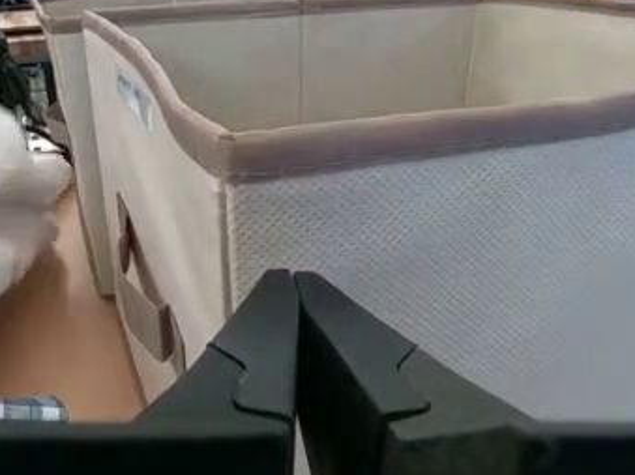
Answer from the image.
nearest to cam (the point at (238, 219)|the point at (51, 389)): the point at (238, 219)
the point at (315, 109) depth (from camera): 42.7 cm
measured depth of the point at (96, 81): 32.7 cm
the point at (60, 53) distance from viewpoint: 37.1 cm
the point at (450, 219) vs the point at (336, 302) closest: the point at (336, 302)
